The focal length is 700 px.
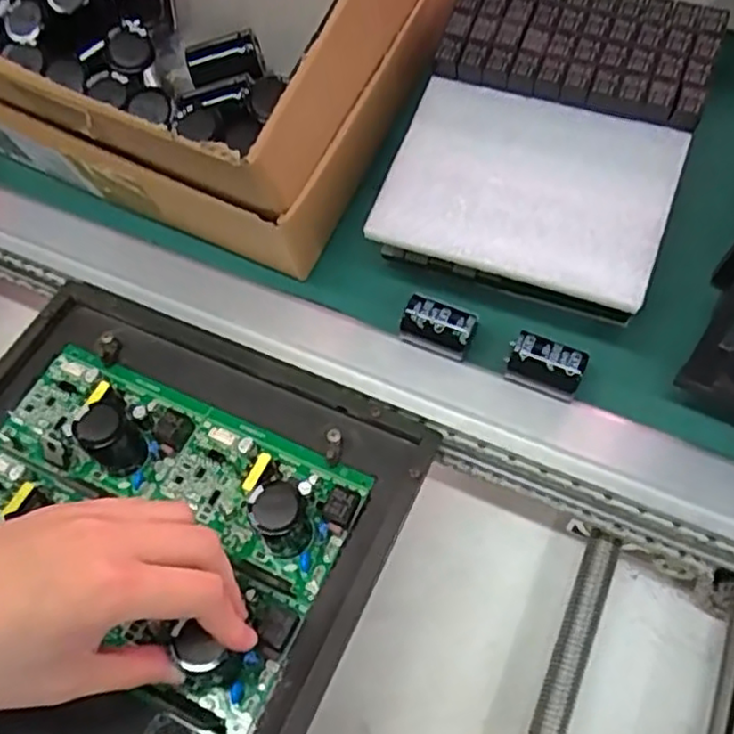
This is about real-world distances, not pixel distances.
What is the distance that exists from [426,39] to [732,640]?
426 mm

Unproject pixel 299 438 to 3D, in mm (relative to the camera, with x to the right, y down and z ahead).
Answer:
(-40, 42, 414)

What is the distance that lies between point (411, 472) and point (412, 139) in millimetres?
200

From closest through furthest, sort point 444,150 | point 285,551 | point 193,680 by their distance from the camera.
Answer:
1. point 193,680
2. point 285,551
3. point 444,150

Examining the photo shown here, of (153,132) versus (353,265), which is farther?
(353,265)

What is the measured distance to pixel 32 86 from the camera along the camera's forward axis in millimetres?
389

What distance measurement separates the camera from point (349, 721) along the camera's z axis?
1.423ft

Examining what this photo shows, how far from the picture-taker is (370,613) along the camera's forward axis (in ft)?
1.516

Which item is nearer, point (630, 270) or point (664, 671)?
point (630, 270)

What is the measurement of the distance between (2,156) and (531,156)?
1.272ft

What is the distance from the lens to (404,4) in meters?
0.429

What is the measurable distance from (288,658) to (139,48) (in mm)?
347

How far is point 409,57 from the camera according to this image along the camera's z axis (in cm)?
45.7

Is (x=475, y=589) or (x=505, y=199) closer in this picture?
(x=505, y=199)

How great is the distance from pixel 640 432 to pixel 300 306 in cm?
22.2

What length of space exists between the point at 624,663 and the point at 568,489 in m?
0.135

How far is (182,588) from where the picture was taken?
284 mm

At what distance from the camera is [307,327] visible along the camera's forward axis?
0.449 meters

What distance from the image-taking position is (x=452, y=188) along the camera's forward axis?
16.06 inches

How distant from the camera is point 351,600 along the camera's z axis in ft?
1.207

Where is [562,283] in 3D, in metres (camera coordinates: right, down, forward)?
(0.106, -0.045, 0.382)

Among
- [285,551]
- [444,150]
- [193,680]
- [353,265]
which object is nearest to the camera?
[193,680]

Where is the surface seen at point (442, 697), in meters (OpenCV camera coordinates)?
(0.047, 0.206, 0.438)
